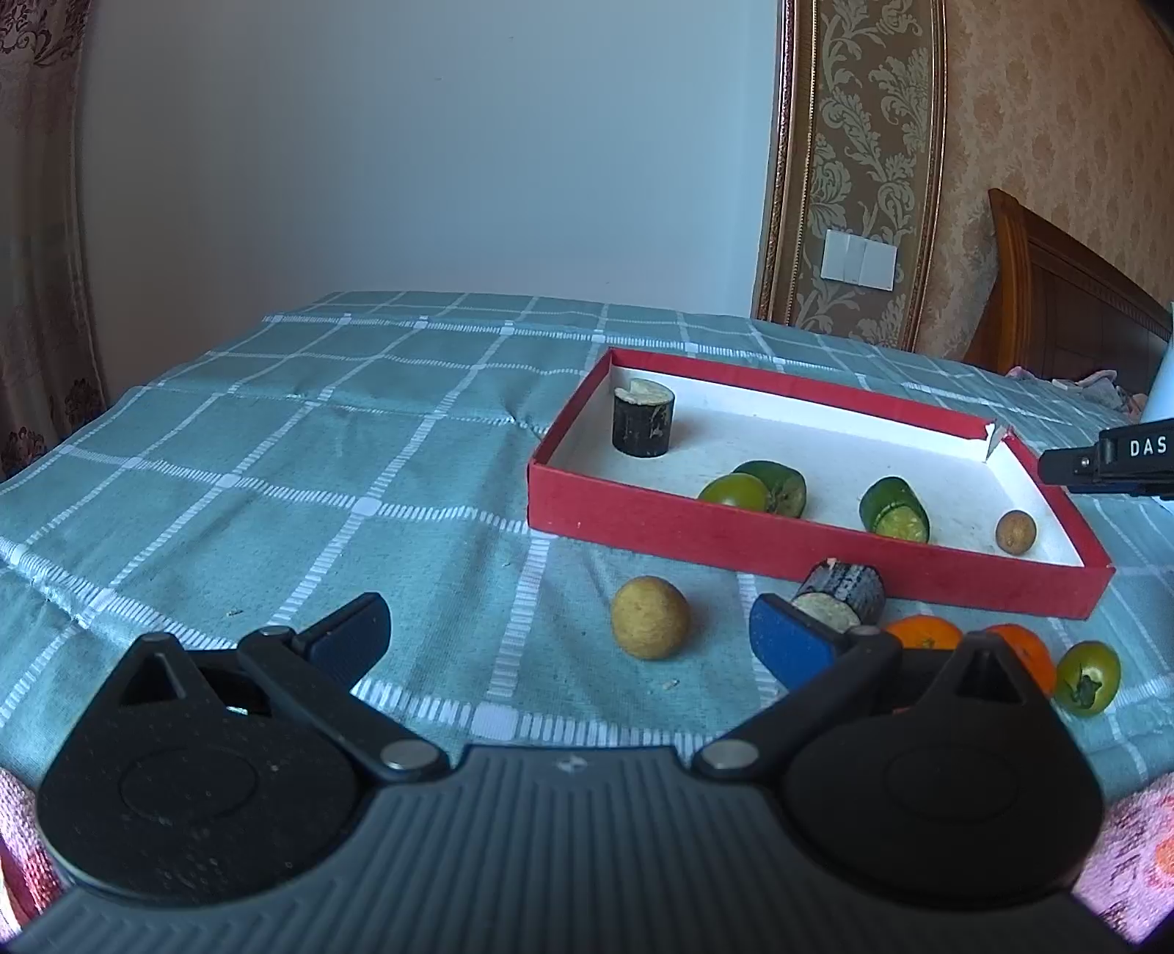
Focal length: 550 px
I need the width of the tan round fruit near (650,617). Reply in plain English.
About 0.027 m, judging by the image.

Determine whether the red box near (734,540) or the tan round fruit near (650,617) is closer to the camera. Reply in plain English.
The tan round fruit is in front.

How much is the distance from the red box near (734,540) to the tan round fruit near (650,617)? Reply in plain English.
~0.064 m

